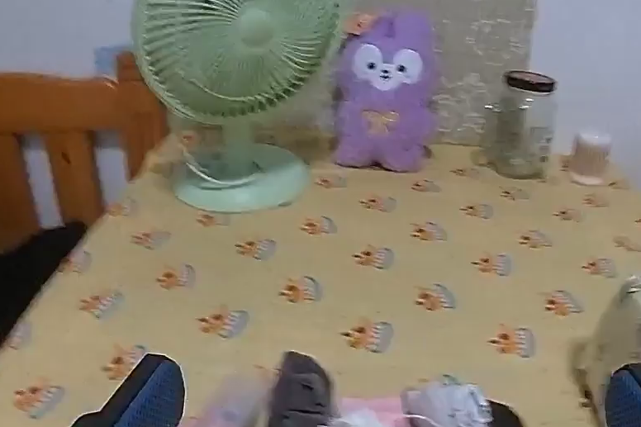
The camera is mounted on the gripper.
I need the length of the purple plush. around 22.4 centimeters
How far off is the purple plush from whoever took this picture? around 69.5 centimeters
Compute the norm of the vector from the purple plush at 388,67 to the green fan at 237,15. around 29.5 centimeters
